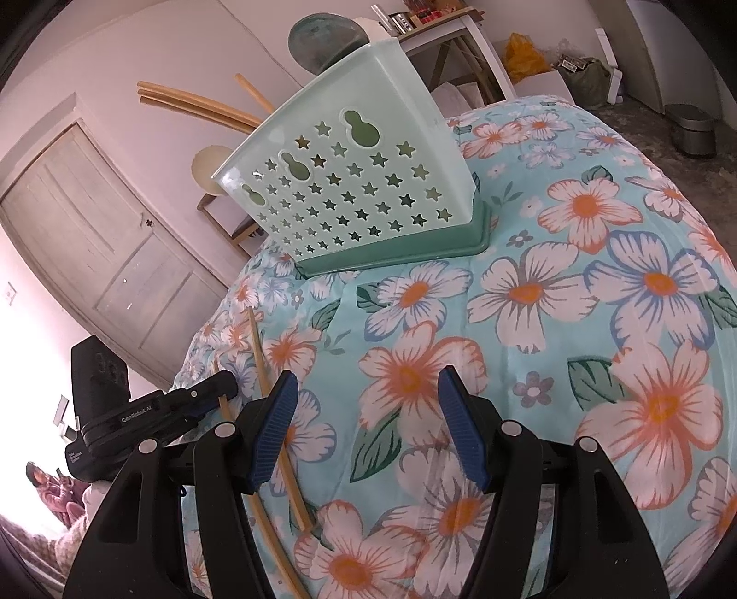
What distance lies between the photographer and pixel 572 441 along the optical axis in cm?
7.1

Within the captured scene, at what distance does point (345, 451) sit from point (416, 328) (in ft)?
0.25

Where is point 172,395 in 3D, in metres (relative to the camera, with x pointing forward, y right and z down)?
(0.171, -0.146, 0.070)

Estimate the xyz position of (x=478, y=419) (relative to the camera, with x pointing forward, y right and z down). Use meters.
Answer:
(0.079, 0.036, 0.036)

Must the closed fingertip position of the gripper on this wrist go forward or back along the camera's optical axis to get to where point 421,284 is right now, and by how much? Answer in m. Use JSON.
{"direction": "forward", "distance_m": 0.046}

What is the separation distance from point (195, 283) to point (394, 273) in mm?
1828

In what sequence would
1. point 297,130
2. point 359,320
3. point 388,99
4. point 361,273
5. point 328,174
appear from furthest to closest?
point 361,273 > point 359,320 > point 328,174 > point 297,130 > point 388,99

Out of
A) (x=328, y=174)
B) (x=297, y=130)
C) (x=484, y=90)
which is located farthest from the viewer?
(x=484, y=90)

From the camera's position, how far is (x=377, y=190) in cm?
16.4

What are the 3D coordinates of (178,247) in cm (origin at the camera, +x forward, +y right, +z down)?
(152.4, -120.8, -36.5)

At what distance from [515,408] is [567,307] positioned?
0.05 m

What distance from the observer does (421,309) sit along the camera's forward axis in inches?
6.35

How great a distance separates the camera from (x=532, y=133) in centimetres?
19.3

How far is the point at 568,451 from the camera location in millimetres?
61

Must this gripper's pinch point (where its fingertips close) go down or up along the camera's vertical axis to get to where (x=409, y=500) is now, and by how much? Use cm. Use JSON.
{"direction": "down", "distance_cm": 4.2}

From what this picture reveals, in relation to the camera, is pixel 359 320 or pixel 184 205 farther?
pixel 184 205

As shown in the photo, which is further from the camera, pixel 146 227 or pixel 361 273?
pixel 146 227

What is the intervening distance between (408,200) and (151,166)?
1850mm

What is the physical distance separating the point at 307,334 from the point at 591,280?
188 mm

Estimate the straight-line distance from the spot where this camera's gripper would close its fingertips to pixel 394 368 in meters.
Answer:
0.02

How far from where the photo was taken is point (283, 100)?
1865mm

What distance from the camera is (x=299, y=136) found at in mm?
144

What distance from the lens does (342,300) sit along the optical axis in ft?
0.70

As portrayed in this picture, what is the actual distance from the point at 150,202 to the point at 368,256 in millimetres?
1723

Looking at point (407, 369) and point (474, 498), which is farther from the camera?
point (407, 369)

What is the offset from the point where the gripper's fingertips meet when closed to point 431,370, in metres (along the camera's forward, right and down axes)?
(0.001, 0.031, -0.005)

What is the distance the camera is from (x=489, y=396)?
104mm
